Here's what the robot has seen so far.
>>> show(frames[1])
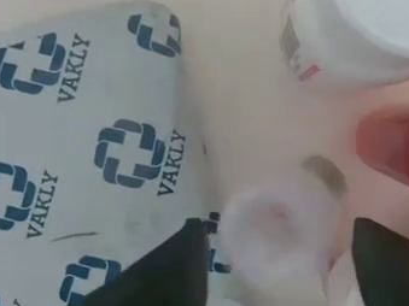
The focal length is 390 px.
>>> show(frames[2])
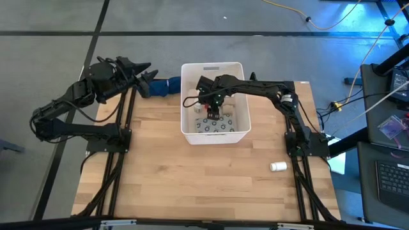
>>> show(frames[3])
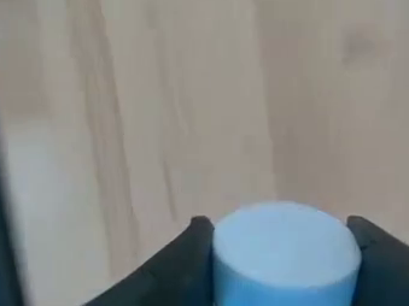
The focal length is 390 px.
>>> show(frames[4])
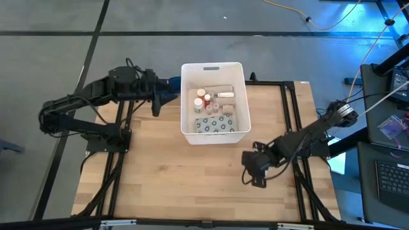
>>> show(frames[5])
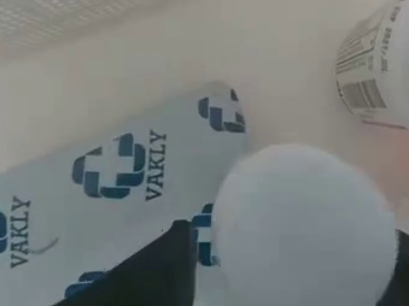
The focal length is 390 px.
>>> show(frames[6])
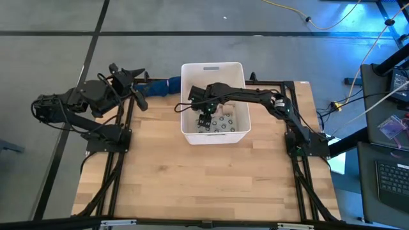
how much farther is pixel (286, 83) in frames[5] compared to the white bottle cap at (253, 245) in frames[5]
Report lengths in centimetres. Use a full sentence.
The depth offset of pixel (286, 83) in frames[5] relative to the white bottle cap at (253, 245) in frames[5] is 9 centimeters.

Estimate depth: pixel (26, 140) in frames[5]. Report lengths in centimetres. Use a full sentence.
Relative to the camera, pixel (26, 140) in frames[5] sits at a depth of 18 centimeters.

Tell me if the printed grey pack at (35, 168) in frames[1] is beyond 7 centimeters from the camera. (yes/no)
Yes

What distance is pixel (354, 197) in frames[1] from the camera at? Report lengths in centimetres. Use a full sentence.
Pixel (354, 197) in frames[1] has a depth from the camera of 17 centimeters.

